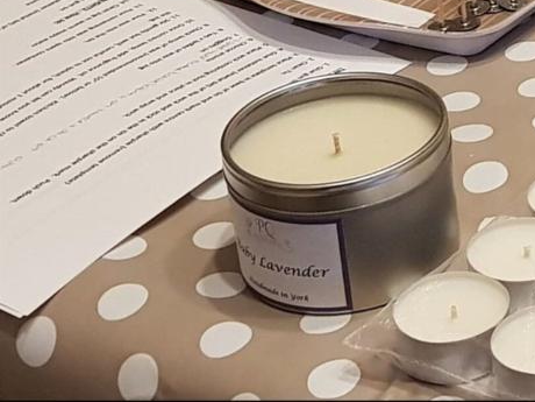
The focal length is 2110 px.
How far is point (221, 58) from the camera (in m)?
0.89
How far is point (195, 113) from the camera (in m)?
0.84
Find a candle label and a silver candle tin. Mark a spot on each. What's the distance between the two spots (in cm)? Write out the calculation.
Candle label: pixel (293, 261), depth ~ 69.8 cm
Silver candle tin: pixel (344, 212), depth ~ 68.3 cm
Offset in the image plane ~ 2.4 cm
Depth offset = 69.8 - 68.3 = 1.5 cm
Straight-line distance = sqrt(offset in the image plane**2 + depth offset**2) = sqrt(2.4**2 + 1.5**2) = 2.8 cm
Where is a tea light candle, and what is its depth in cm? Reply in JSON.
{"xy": [448, 325], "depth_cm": 67.2}
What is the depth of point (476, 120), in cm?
81.5
